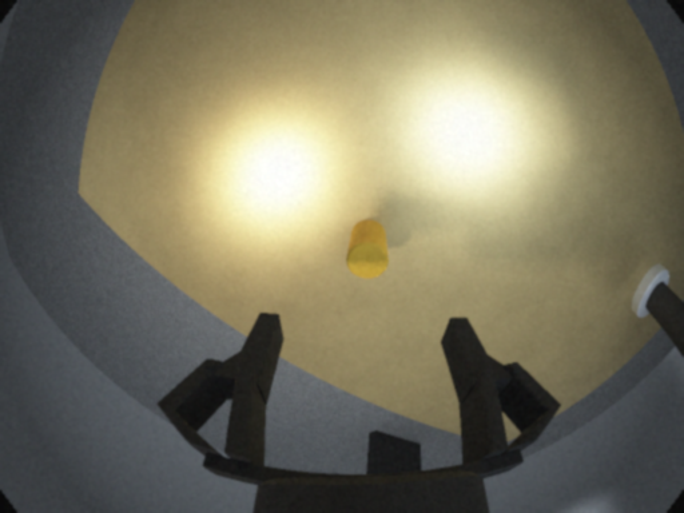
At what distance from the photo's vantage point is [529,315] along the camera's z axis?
0.234 metres

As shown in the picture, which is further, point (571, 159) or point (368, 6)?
point (571, 159)

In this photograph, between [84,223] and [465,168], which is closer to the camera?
[465,168]

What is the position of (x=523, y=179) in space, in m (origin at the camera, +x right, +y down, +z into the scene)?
(0.149, -0.063, 0.169)

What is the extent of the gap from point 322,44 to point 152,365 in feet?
8.605

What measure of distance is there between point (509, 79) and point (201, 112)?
0.816ft

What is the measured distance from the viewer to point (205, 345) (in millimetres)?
1412

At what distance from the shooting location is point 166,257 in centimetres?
24.9

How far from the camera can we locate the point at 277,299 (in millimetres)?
256

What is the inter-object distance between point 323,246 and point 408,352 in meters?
0.159

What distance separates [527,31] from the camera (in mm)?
107

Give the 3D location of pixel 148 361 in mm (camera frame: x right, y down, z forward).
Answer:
(-1753, 952, 1738)

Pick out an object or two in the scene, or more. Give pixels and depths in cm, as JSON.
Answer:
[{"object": "cylinder", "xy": [368, 250], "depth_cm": 16.8}]

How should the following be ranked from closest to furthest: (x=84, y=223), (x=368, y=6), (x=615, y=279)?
(x=368, y=6) < (x=615, y=279) < (x=84, y=223)

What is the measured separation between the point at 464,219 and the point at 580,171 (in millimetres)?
132

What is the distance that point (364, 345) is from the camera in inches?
10.85

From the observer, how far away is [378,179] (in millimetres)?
187

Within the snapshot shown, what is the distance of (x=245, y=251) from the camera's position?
232mm
